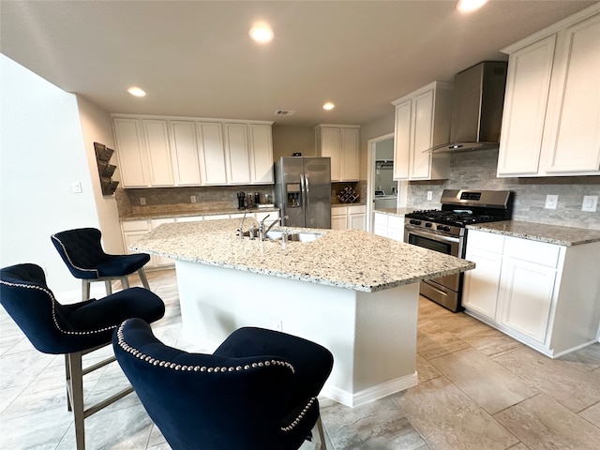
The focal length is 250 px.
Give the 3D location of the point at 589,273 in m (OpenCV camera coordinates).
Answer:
(2.06, 0.34, 1.80)

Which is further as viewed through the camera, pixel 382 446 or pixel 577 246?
pixel 577 246

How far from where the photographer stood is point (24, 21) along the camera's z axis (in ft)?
5.25

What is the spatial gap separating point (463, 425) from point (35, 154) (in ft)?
14.2

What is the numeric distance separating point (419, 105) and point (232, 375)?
3.43m

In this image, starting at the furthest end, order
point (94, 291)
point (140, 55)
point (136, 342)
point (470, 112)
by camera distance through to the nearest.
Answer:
1. point (94, 291)
2. point (470, 112)
3. point (140, 55)
4. point (136, 342)

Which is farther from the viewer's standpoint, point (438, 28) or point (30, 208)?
point (30, 208)

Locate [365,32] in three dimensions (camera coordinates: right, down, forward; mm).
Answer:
(473, -1397, 1829)

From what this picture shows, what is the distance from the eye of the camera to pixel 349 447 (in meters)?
1.23

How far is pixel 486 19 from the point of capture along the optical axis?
1.73 metres

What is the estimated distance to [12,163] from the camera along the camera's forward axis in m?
2.64

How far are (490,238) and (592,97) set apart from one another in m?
1.12

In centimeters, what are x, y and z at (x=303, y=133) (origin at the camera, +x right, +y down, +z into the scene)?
(6, -176, 486)

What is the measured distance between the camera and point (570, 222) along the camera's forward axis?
204 cm

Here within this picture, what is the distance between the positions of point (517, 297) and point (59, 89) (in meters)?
4.71

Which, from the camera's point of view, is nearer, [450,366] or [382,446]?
[382,446]

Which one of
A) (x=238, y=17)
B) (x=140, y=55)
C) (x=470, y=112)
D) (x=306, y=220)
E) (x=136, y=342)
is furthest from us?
(x=306, y=220)

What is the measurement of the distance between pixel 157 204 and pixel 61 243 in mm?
2456

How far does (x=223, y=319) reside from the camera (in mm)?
1788

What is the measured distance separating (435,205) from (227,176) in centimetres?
320

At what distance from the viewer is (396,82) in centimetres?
275

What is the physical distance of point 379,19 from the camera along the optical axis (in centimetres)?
169

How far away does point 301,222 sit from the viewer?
14.1 ft
